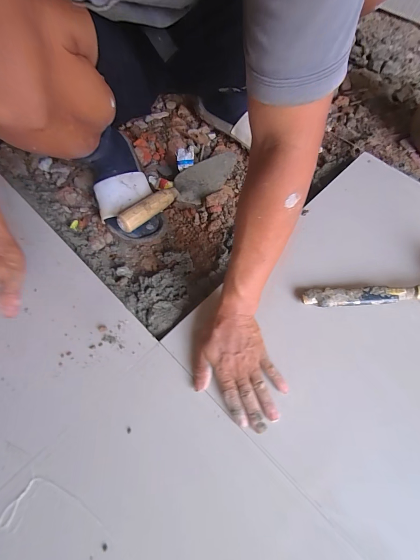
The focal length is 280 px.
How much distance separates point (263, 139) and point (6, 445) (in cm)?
46.6

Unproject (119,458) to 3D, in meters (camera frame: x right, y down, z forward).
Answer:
(-0.111, 0.219, 0.338)

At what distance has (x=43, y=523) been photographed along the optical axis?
31.4 cm

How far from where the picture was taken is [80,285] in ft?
1.443

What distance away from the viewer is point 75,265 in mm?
460

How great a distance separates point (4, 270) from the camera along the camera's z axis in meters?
0.344

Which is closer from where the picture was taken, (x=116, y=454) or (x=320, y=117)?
(x=320, y=117)

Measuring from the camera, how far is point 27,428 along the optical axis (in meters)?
0.350

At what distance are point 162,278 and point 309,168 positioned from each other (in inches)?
11.40

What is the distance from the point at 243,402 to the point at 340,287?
9.33 inches

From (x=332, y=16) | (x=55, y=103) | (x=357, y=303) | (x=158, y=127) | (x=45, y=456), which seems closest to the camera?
(x=332, y=16)

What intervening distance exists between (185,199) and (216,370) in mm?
348

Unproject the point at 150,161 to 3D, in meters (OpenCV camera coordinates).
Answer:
(-0.137, -0.270, 0.630)

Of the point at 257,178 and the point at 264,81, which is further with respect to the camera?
the point at 257,178

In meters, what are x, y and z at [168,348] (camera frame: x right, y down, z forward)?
(-0.061, 0.101, 0.404)

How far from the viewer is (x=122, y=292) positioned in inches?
18.05

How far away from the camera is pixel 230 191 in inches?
22.96

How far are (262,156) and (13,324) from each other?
41.3cm

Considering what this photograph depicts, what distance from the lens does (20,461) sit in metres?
0.335

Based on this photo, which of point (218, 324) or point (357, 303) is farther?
point (357, 303)

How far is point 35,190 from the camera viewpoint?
1.780 feet

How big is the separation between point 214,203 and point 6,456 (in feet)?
1.636

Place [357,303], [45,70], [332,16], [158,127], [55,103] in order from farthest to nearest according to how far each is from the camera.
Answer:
[158,127] → [357,303] → [55,103] → [45,70] → [332,16]
